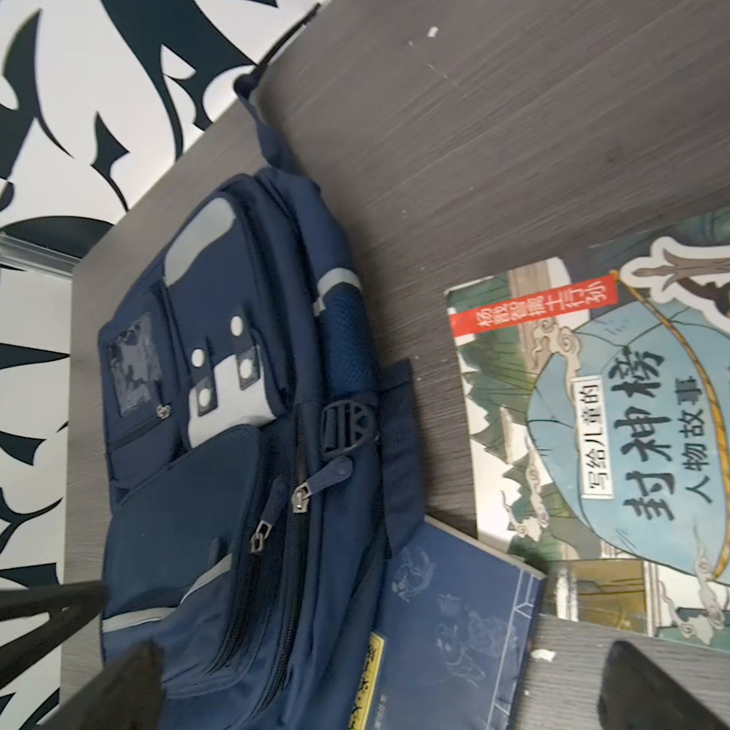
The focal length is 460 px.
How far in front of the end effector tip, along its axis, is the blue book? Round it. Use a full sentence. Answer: Along the tool axis, the blue book sits beyond the tool tip by 12 centimeters.
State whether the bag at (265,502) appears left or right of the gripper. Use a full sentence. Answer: With respect to the fingers, the bag is located on the left.
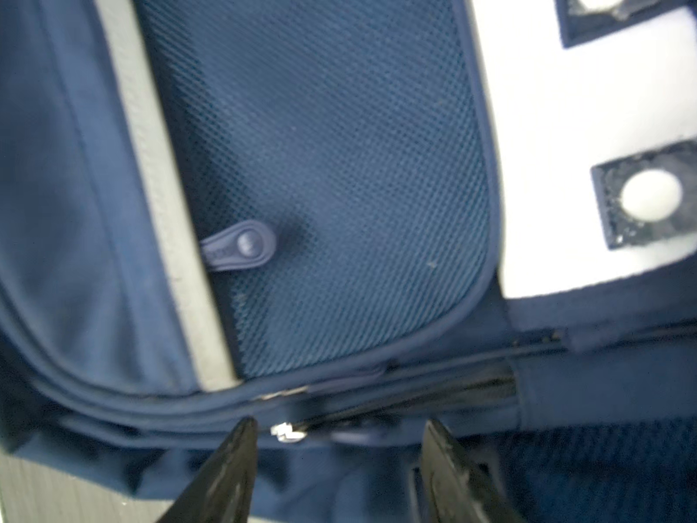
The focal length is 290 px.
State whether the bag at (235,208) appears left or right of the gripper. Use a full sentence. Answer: With respect to the fingers, the bag is located on the left.
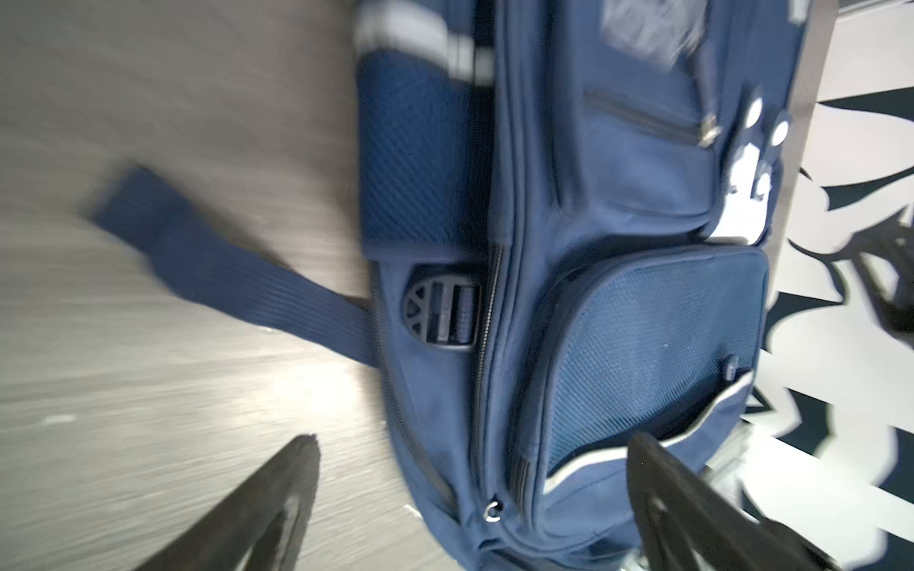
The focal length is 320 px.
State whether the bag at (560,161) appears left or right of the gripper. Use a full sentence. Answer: With respect to the fingers, the bag is located on the right.
